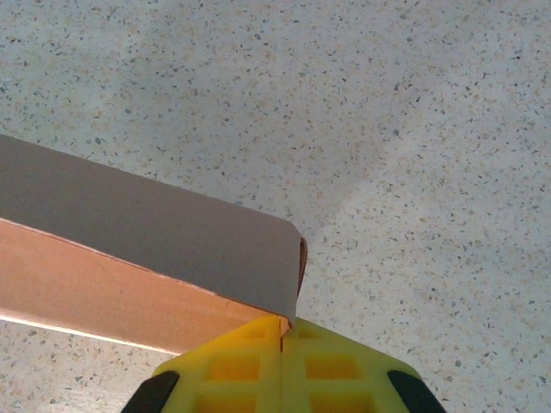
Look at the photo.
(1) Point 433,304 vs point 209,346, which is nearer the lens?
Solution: Point 209,346
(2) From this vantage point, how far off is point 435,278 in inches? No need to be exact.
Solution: 8 inches
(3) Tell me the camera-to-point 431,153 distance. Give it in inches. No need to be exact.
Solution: 8 inches
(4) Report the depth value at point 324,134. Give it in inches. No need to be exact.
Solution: 8 inches
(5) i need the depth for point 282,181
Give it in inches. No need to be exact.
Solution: 8 inches
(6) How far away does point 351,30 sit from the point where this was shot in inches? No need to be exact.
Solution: 9 inches
